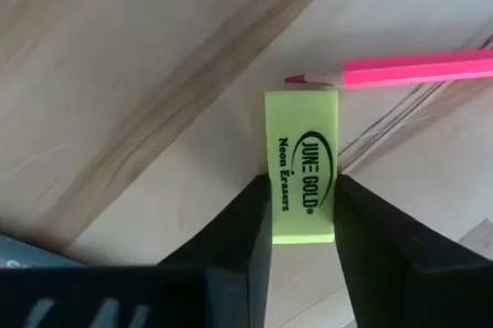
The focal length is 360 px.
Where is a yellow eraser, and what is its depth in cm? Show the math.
Location: (301, 165)
Edge pixels: (268, 166), (336, 166)
Apparent size = 336 - 268 = 68 px
Actual size ≈ 1.8 cm
Distance = focal length * actual size / apparent size = 360 * 1.8 / 68 = 9.5 cm
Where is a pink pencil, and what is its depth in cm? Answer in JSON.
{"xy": [464, 65], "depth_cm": 9.0}
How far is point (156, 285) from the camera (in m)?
0.034
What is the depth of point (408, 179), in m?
0.103
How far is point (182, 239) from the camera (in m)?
0.107
